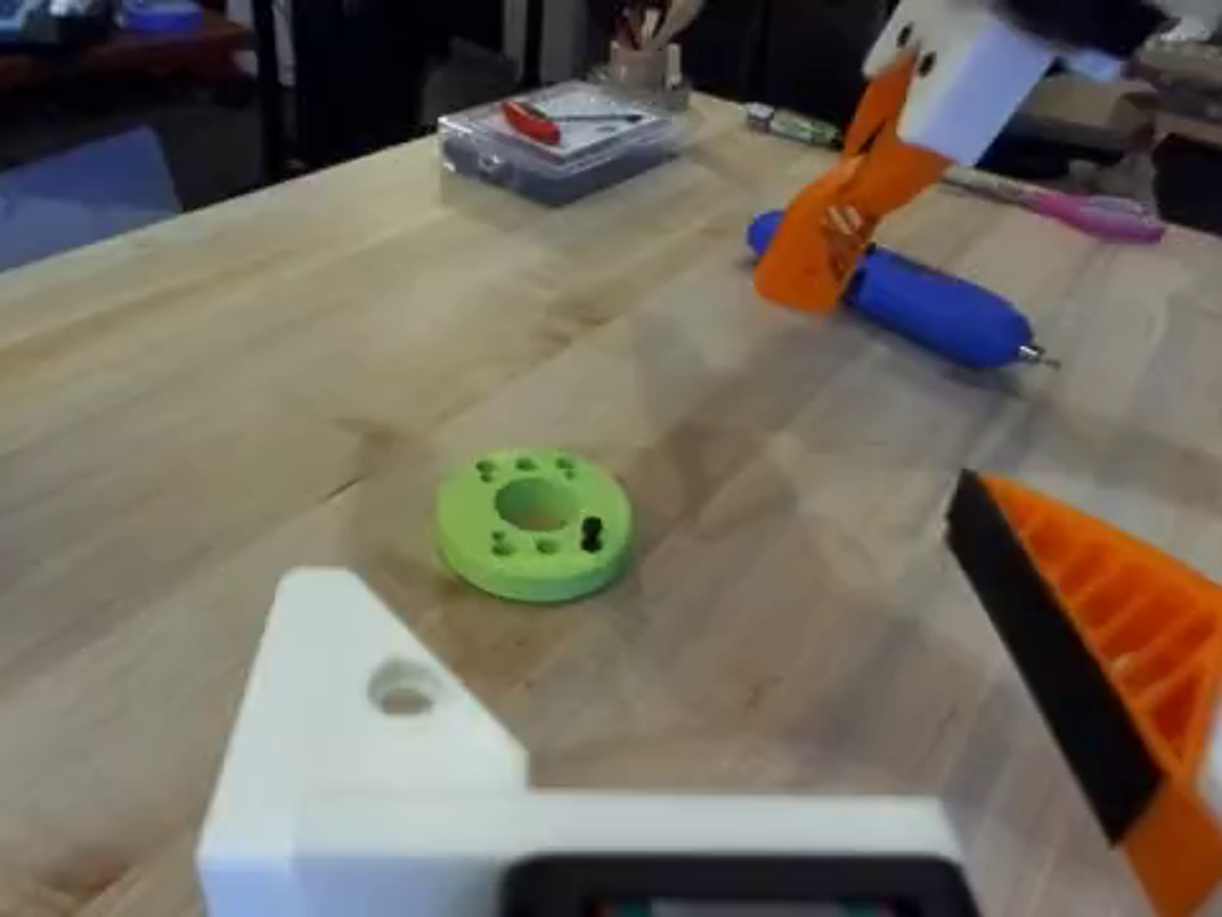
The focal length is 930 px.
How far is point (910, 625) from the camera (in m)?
0.404
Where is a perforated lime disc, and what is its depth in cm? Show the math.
Location: (533, 505)
Edges: (439, 526), (632, 526)
Size in the image = 632 − 439 = 193 px
Actual size ≈ 8.6 cm
Distance = focal length × actual size / size in the image = 930 × 8.6 / 193 = 41.4 cm
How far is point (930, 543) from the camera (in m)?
0.449
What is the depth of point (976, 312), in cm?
56.3
